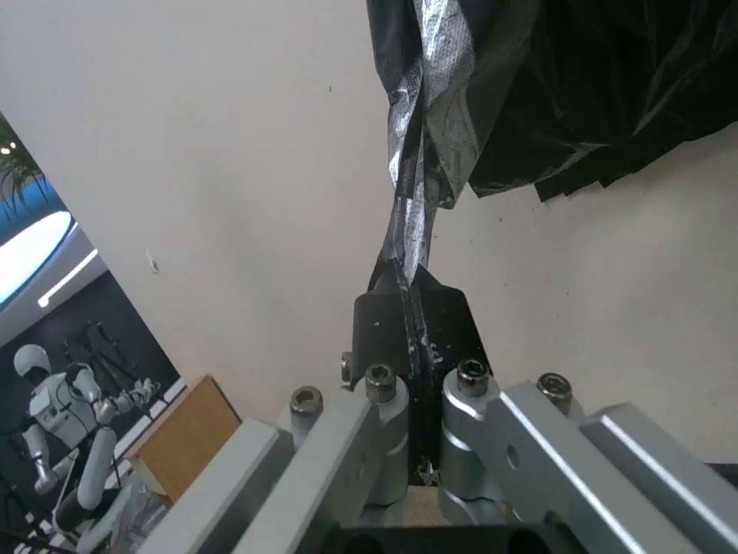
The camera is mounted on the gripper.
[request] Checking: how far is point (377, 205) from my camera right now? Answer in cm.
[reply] Depth: 55.3 cm.
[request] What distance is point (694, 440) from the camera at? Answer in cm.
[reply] 48.6 cm, roughly.
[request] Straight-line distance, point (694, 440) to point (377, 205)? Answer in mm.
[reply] About 487 mm.
